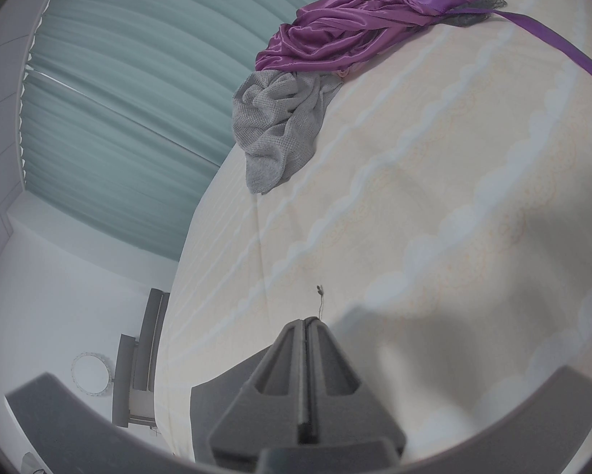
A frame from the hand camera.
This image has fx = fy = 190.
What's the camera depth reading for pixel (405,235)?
The distance between the camera and pixel (405,235) comes out to 0.098 m.
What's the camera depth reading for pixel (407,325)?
The distance between the camera and pixel (407,325) comes out to 0.081 m.
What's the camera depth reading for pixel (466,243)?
The distance between the camera and pixel (466,243) comes out to 0.070 m.
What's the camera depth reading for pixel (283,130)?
The distance between the camera and pixel (283,130) comes out to 0.223 m.
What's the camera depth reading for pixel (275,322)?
The distance between the camera and pixel (275,322) comes out to 0.160 m.
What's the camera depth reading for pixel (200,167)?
The distance between the camera and pixel (200,167) comes out to 1.473 m.
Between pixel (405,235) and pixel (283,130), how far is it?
The straight-line distance between pixel (283,130) and pixel (405,235) is 0.203 m.
